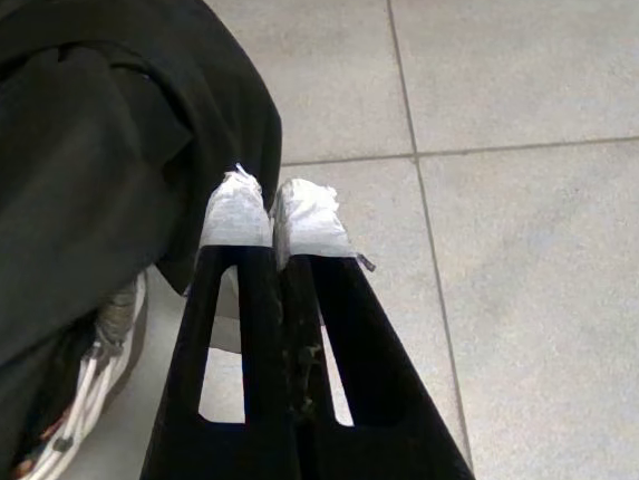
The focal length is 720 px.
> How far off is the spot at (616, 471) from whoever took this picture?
The spot at (616, 471) sits about 65.0cm away.
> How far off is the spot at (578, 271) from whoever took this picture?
The spot at (578, 271) sits about 69.9cm away.
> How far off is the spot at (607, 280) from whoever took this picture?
The spot at (607, 280) sits about 69.9cm away.
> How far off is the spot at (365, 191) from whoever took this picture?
The spot at (365, 191) sits about 69.8cm away.
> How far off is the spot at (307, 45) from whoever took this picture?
The spot at (307, 45) sits about 73.8cm away.
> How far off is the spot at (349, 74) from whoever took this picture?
The spot at (349, 74) sits about 73.3cm away.
